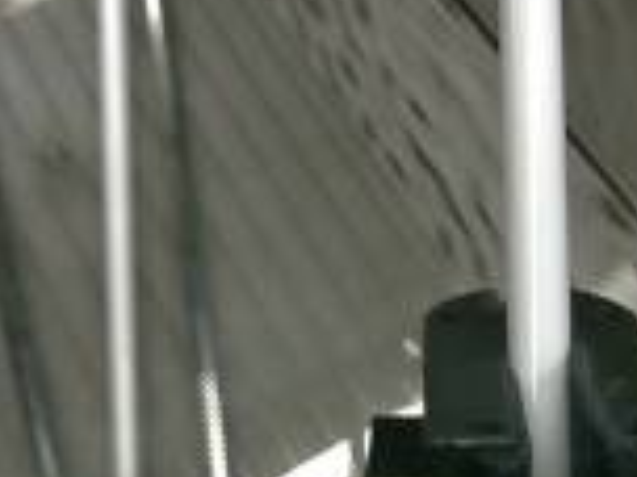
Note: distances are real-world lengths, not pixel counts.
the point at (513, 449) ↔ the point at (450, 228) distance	5.9 inches
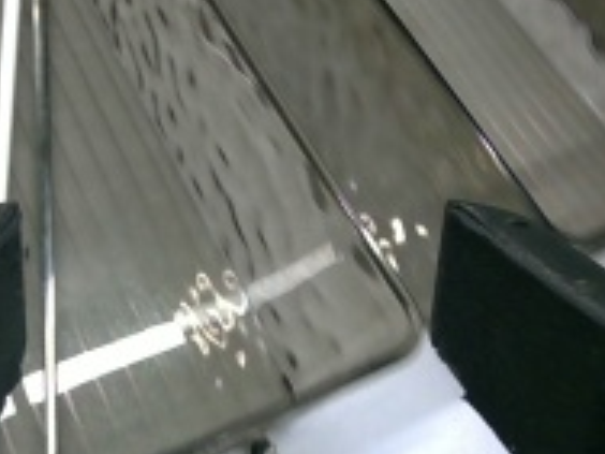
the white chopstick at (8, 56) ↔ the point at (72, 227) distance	3.1 inches
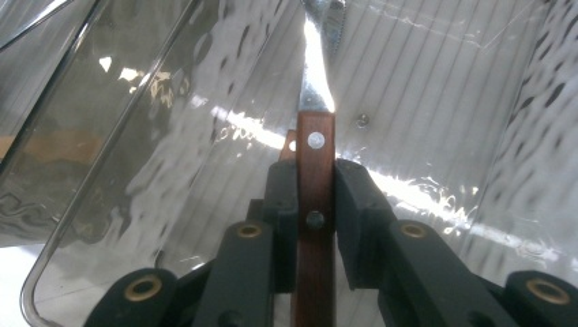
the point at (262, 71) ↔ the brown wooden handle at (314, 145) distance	4.4 inches
